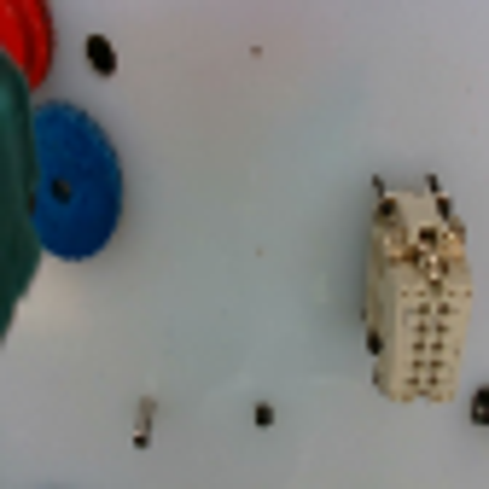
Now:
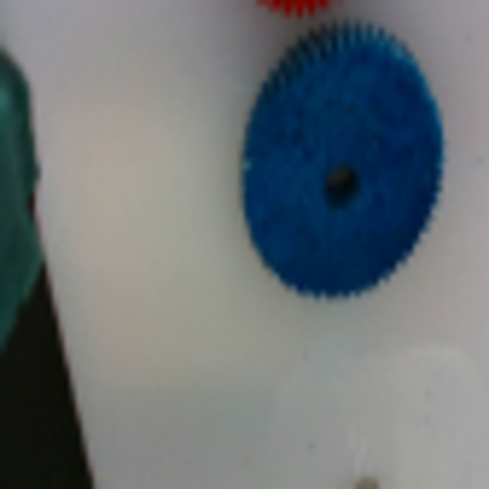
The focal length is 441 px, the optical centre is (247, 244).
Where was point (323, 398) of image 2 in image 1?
out of view
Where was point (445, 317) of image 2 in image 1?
out of view
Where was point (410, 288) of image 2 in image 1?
out of view
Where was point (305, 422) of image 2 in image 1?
out of view
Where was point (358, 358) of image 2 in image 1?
out of view
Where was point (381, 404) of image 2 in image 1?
out of view
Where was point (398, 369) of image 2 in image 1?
out of view
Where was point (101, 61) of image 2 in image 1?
out of view
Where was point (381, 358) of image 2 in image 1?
out of view
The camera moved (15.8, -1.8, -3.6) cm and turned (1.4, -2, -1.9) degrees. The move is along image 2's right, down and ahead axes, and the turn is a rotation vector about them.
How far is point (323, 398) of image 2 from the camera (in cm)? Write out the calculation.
In image 1: out of view, so can't triangulate
Estimated depth ≈ 30.2 cm
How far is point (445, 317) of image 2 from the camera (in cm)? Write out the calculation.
In image 1: out of view, so can't triangulate
Estimated depth ≈ 28.7 cm
